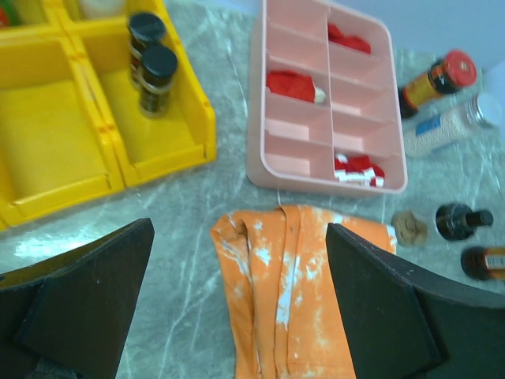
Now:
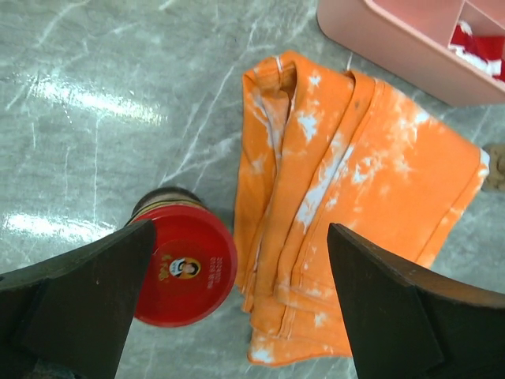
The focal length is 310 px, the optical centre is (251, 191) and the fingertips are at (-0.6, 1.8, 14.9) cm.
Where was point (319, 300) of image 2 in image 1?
[315, 378]
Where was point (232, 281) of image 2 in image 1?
out of view
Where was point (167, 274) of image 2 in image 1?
out of view
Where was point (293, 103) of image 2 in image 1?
[249, 243]
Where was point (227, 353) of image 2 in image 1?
out of view
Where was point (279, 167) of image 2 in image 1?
[254, 289]
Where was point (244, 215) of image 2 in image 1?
[239, 331]
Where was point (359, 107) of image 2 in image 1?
[293, 230]
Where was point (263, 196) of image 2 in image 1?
[249, 311]
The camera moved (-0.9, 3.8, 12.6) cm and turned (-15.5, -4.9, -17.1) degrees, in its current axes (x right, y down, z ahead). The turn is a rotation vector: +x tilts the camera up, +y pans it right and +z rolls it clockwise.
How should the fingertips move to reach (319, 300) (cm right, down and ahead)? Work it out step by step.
In image 1: (315, 378)
Lens distortion: small, but the shift is too small to rely on once the turn is undone
Depth ≈ 30.4 cm
Right of the camera = (x - centre x) × depth / focal length = (319 - 251) × 30.4 / 310 = 6.7 cm
Down from the camera = (y - centre y) × depth / focal length = (300 - 191) × 30.4 / 310 = 10.7 cm
From the fingertips = (right, down, depth) - fingertips = (6.7, 10.7, 30.4) - (-0.6, 1.8, 14.9) = (7.3, 8.9, 15.5) cm
Would the fingertips close on that exact spot? no
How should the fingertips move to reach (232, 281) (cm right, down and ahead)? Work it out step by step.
In image 1: out of view, so can't triangulate
Depth ≈ 17.1 cm
Right of the camera = (x - centre x) × depth / focal length = (232 - 251) × 17.1 / 310 = -1.0 cm
Down from the camera = (y - centre y) × depth / focal length = (281 - 191) × 17.1 / 310 = 5.0 cm
From the fingertips = (right, down, depth) - fingertips = (-1.0, 5.0, 17.1) - (-0.6, 1.8, 14.9) = (-0.4, 3.2, 2.2) cm
Would the fingertips close on that exact spot? no
